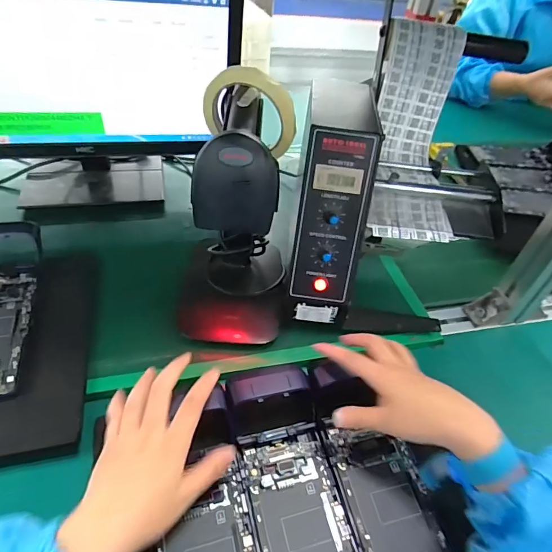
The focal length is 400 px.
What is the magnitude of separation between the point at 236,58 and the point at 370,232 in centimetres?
30.5

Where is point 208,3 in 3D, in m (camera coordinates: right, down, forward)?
(-0.080, -0.323, 0.478)

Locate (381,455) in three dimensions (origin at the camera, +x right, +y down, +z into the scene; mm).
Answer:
(101, 173, 389)

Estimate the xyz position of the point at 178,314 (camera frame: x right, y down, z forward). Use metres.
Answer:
(-0.113, 0.045, 0.470)

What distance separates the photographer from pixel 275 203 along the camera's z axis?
34.3 centimetres

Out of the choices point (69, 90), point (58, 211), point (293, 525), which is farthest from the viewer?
point (58, 211)

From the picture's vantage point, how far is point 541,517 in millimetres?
272

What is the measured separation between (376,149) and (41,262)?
41.0 centimetres

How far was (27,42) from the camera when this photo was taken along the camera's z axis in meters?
0.483

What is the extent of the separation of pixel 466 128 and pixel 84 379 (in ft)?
4.396

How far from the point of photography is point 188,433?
1.044 ft

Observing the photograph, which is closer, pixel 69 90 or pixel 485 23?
pixel 69 90

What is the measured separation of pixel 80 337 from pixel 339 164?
33.4 cm

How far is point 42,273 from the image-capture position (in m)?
0.484

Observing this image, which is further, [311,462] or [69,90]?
[69,90]

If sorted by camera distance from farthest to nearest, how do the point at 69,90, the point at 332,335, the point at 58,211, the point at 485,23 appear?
1. the point at 485,23
2. the point at 58,211
3. the point at 69,90
4. the point at 332,335

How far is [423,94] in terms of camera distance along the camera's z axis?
1.530 ft

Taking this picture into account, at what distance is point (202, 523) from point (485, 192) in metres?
0.434

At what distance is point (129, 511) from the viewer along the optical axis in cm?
27.2

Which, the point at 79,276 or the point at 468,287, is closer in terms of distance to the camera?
the point at 79,276

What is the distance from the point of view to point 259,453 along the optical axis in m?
0.378

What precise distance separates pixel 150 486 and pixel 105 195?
0.536m

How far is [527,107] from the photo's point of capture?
1.120 meters
